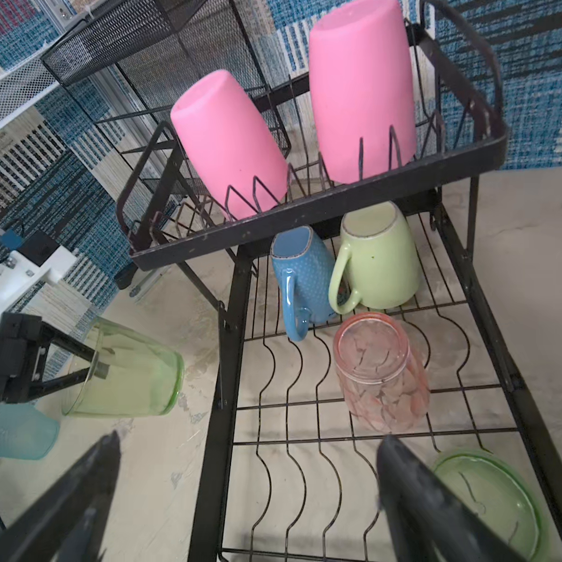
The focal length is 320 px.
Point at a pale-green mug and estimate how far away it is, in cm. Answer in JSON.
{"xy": [380, 263], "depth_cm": 33.7}
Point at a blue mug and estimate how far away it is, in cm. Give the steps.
Pixel: (301, 277)
Endpoints: (279, 288), (330, 277)
Size in pixels = sqrt((330 - 279)**2 + (288 - 277)**2) = 52 px
Real size ~ 6.3 cm
Distance from the camera = focal length * real size / size in pixels = 320 * 6.3 / 52 = 38.8 cm
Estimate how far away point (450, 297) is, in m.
0.37
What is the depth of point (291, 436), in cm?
36.0
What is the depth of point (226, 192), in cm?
28.3
